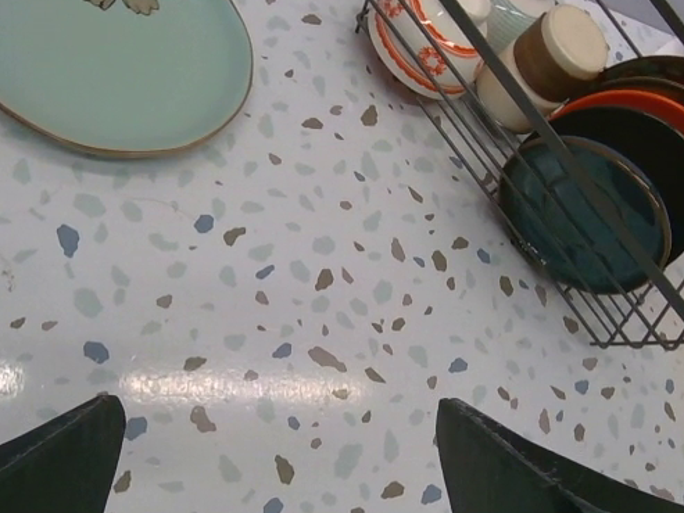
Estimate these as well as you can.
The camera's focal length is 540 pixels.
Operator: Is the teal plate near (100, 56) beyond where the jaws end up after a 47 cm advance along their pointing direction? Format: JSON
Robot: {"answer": false}
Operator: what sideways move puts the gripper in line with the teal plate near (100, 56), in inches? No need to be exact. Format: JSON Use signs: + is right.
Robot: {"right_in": -5}
